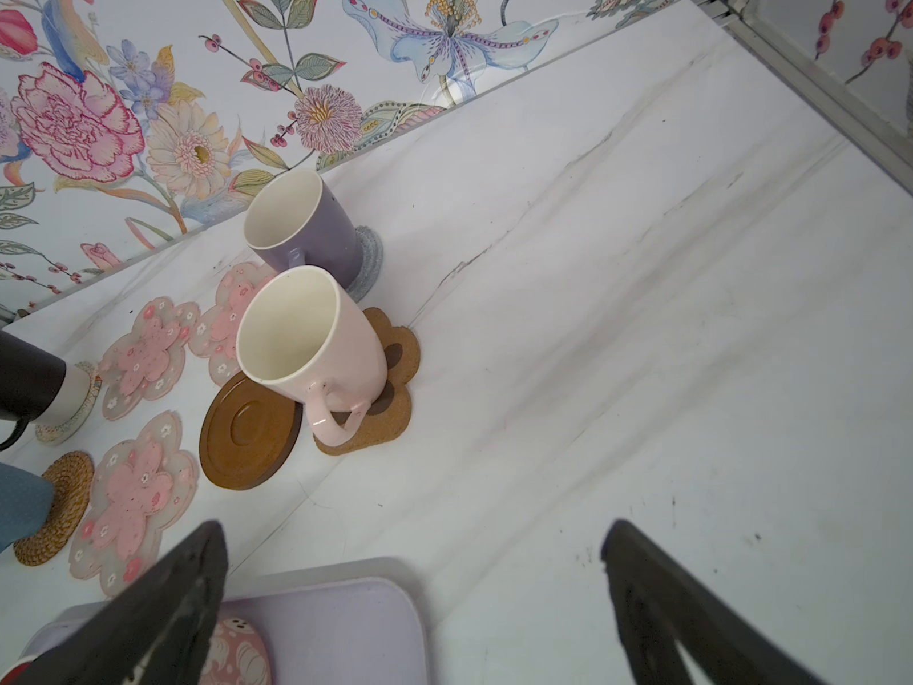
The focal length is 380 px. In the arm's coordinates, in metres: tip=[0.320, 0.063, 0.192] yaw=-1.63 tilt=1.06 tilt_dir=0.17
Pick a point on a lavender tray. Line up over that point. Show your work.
Lavender tray: at (340, 623)
Where the gripper would land: (517, 559)
Error right in the image ≈ -0.121 m
Error up in the image ≈ -0.032 m
Image right, in the arm's axes = (cos(yaw), sin(yaw)) = (cos(-1.63), sin(-1.63)) = (-0.059, -0.998)
Image up, in the arm's axes = (-sin(yaw), cos(yaw)) = (0.998, -0.059)
Move = error right × image right + error up × image up = -0.121 × (-0.059, -0.998) + (-0.032) × (0.998, -0.059) = (-0.025, 0.123) m
Goal = tip + move = (0.320, 0.063) + (-0.025, 0.123) = (0.295, 0.186) m
Length of the move = √((-0.025)² + 0.123²) = 0.126 m
Lined up before the move (within 0.02 m)? 0.126 ≥ 0.02, so no
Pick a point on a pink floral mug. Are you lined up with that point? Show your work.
Pink floral mug: at (238, 649)
Where the gripper would land: (517, 559)
Error right in the image ≈ -0.177 m
Error up in the image ≈ -0.045 m
Image right, in the arm's axes = (cos(yaw), sin(yaw)) = (cos(-1.63), sin(-1.63)) = (-0.059, -0.998)
Image up, in the arm's axes = (-sin(yaw), cos(yaw)) = (0.998, -0.059)
Move = error right × image right + error up × image up = -0.177 × (-0.059, -0.998) + (-0.045) × (0.998, -0.059) = (-0.034, 0.179) m
Goal = tip + move = (0.320, 0.063) + (-0.034, 0.179) = (0.286, 0.242) m
Length of the move = √((-0.034)² + 0.179²) = 0.182 m
Lined up (within 0.02 m)? 0.182 ≥ 0.02, so no
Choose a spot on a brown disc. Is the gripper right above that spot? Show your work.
Brown disc: at (247, 435)
Where the gripper would land: (517, 559)
Error right in the image ≈ -0.229 m
Error up in the image ≈ 0.097 m
Image right, in the arm's axes = (cos(yaw), sin(yaw)) = (cos(-1.63), sin(-1.63)) = (-0.059, -0.998)
Image up, in the arm's axes = (-sin(yaw), cos(yaw)) = (0.998, -0.059)
Move = error right × image right + error up × image up = -0.229 × (-0.059, -0.998) + 0.097 × (0.998, -0.059) = (0.110, 0.223) m
Goal = tip + move = (0.320, 0.063) + (0.110, 0.223) = (0.430, 0.286) m
Length of the move = √(0.110² + 0.223²) = 0.249 m
Lined up (within 0.02 m)? 0.249 ≥ 0.02, so no
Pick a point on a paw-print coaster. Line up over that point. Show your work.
Paw-print coaster: at (387, 380)
Where the gripper would land: (517, 559)
Error right in the image ≈ -0.087 m
Error up in the image ≈ 0.123 m
Image right, in the arm's axes = (cos(yaw), sin(yaw)) = (cos(-1.63), sin(-1.63)) = (-0.059, -0.998)
Image up, in the arm's axes = (-sin(yaw), cos(yaw)) = (0.998, -0.059)
Move = error right × image right + error up × image up = -0.087 × (-0.059, -0.998) + 0.123 × (0.998, -0.059) = (0.128, 0.080) m
Goal = tip + move = (0.320, 0.063) + (0.128, 0.080) = (0.448, 0.143) m
Length of the move = √(0.128² + 0.080²) = 0.151 m
Lined up before the move (within 0.02 m)? 0.151 ≥ 0.02, so no
